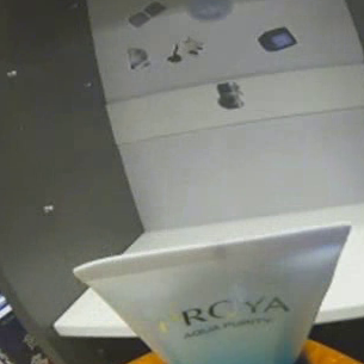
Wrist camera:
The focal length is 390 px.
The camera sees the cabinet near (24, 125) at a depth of 35.2 cm.
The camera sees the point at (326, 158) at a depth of 50.3 cm.
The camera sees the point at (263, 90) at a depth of 49.8 cm.
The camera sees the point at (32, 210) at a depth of 34.2 cm.
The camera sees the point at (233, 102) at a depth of 50.9 cm.
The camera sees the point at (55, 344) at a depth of 31.3 cm.
